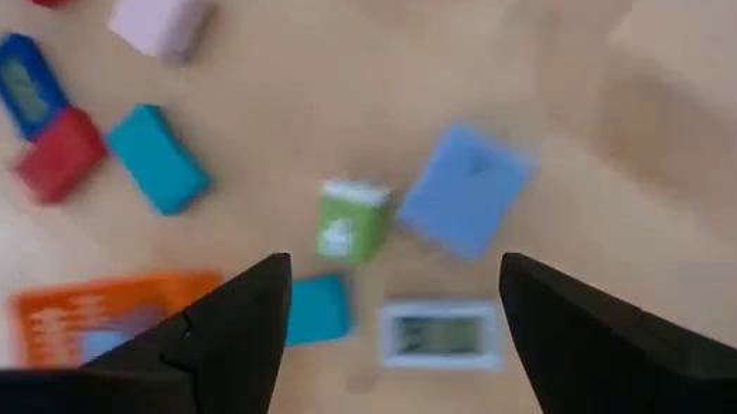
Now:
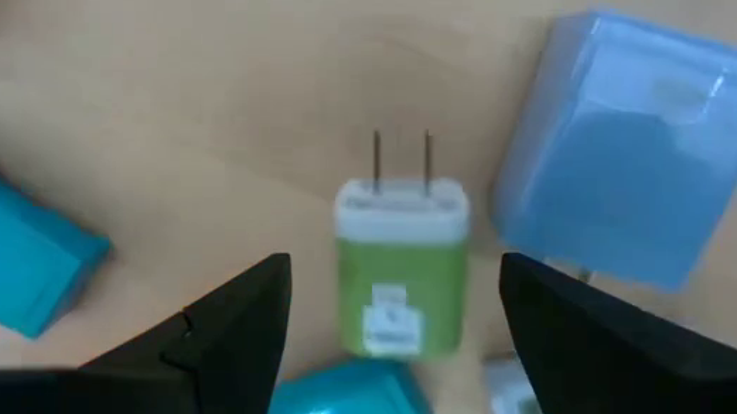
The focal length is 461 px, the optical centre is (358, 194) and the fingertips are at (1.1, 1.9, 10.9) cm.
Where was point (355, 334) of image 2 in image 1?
[318, 241]
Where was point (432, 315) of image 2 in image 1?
[359, 236]
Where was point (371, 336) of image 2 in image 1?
[326, 243]
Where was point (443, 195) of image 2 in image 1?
[376, 187]
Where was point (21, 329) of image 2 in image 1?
[162, 209]
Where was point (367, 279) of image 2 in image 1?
[329, 215]
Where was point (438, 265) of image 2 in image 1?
[364, 213]
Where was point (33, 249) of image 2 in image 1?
[180, 170]
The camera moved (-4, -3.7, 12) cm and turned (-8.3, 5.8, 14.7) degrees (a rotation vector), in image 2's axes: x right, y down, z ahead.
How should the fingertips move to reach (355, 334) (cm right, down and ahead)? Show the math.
Same point in image 1: (318, 241)
Lens distortion: small
Corrected for the turn = (318, 241) rotated by (8.3, -5.8, -14.7) degrees = (276, 190)
Shift in y = 190 - 334 = -144 px
Pixels from centre = 190 - 194 = -4 px
Depth = (focal length · move down - pixels from centre · move ahead) / shift = (461 · (-3.7) - (-4) · 12) / (-144) = (-1705.7 - (-48)) / (-144) = -1657.7 / (-144) = 11.5 cm
Right of the camera = (x - centre x) · depth / focal length = (355 - 358) · 11.5 / 461 = -0.1 cm
Down from the camera = (y - centre y) · depth / focal length = (334 - 194) · 11.5 / 461 = 3.5 cm
From the fingertips = (right, down, depth) - fingertips = (-0.1, 3.5, 11.5) - (1.1, 1.9, 10.9) = (-1.2, 1.6, 0.6) cm
Would closing now pinch that exact spot? maybe
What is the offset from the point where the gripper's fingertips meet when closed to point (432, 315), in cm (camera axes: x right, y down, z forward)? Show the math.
Same point in image 1: (359, 236)
Lens distortion: small
Corrected for the turn = (359, 236) rotated by (8.3, -5.8, -14.7) degrees = (315, 174)
Shift in y = 174 - 315 = -141 px
Pixels from centre = 174 - 194 = -20 px
Depth = (focal length · move down - pixels from centre · move ahead) / shift = (461 · (-3.7) - (-20) · 12) / (-141) = (-1705.7 - (-240)) / (-141) = -1465.7 / (-141) = 10.4 cm
Right of the camera = (x - centre x) · depth / focal length = (432 - 358) · 10.4 / 461 = 1.7 cm
Down from the camera = (y - centre y) · depth / focal length = (315 - 194) · 10.4 / 461 = 2.7 cm
From the fingertips = (right, down, depth) - fingertips = (1.7, 2.7, 10.4) - (1.1, 1.9, 10.9) = (0.6, 0.8, -0.5) cm
Would closing now pinch that exact spot? yes
